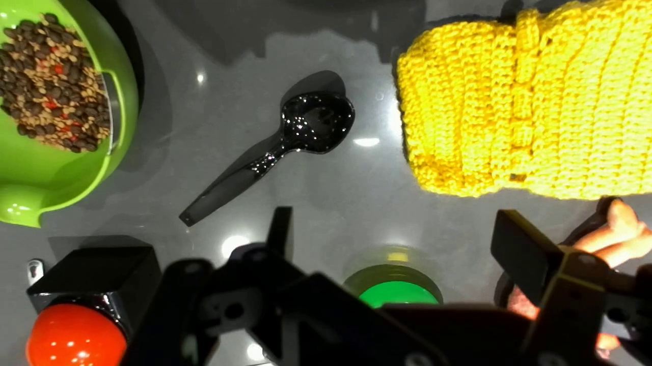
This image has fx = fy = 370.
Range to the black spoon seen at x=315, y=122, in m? 0.321 m
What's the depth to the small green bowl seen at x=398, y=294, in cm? 38.0 cm
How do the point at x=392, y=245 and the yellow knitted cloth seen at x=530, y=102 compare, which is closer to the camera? the yellow knitted cloth seen at x=530, y=102
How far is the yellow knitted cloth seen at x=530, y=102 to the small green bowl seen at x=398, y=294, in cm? 21.6 cm
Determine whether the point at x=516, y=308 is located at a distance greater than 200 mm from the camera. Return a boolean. true
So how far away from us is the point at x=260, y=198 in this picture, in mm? 378 mm
